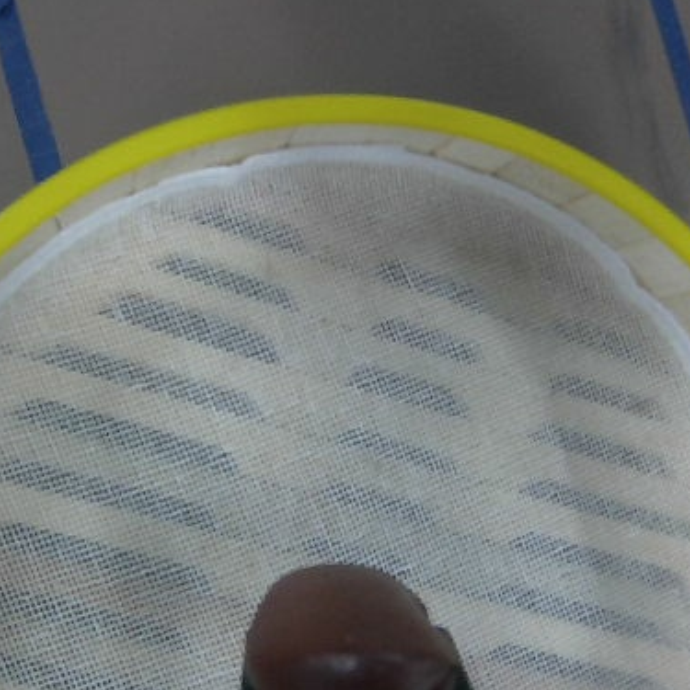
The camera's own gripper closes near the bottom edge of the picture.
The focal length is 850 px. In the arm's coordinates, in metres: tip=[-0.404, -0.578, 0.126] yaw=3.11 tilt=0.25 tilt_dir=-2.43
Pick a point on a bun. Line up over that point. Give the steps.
Bun: at (348, 659)
Where the gripper would land: (346, 681)
Error right in the image: about -0.008 m
Error up in the image: about 0.014 m
Image right, in the arm's axes = (cos(yaw), sin(yaw)) = (cos(3.11), sin(3.11)) = (-1.000, 0.032)
Image up, in the arm's axes = (-sin(yaw), cos(yaw)) = (-0.032, -1.000)
Move = error right * image right + error up * image up = -0.008 * (-1.000, 0.032) + 0.014 * (-0.032, -1.000) = (0.008, -0.014) m
Goal = tip + move = (-0.404, -0.578) + (0.008, -0.014) = (-0.396, -0.592) m
Length of the move = sqrt(0.008^2 + (-0.014)^2) = 0.016 m
Lined up already (within 0.02 m)? 0.016 < 0.02, so yes
